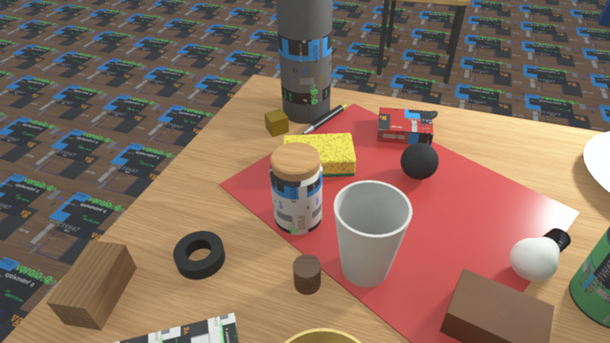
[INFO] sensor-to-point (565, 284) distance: 470 millimetres
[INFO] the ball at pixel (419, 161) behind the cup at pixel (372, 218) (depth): 90 millimetres
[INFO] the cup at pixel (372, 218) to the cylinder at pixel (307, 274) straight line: 101 millimetres
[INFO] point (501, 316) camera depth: 397 millimetres
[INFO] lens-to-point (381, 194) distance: 454 millimetres
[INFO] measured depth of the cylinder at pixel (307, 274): 446 millimetres
